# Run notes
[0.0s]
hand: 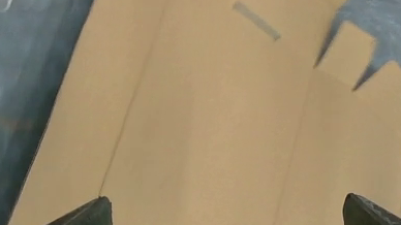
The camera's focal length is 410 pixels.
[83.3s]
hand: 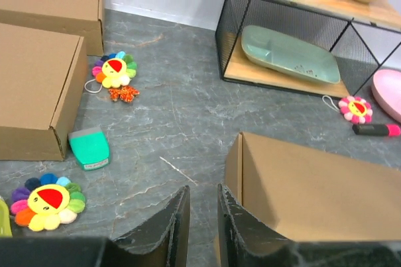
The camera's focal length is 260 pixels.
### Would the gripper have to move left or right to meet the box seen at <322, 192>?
Right.

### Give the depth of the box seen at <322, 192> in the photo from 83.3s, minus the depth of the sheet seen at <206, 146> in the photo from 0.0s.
-8.4 cm.

